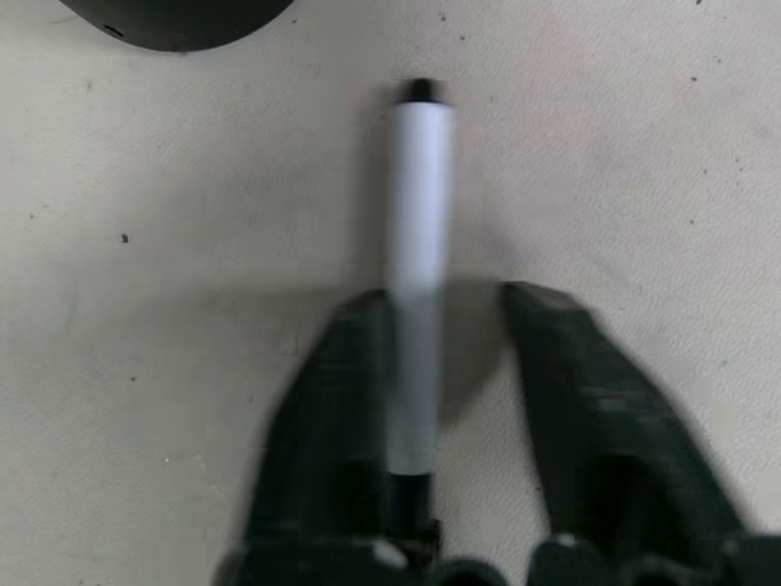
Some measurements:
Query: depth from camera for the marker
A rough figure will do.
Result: 0.11 metres
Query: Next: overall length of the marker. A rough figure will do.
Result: 0.08 metres
